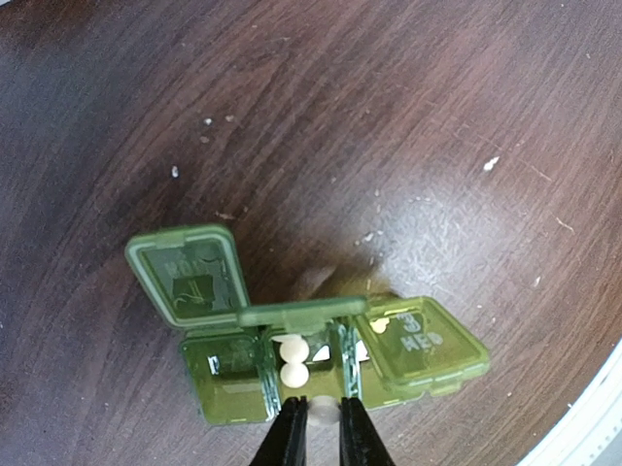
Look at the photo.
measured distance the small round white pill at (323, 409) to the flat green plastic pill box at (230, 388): 48 mm
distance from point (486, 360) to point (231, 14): 138 mm
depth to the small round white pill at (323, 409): 90 mm
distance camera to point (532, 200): 127 mm
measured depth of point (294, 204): 116 mm
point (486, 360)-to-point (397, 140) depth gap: 48 mm
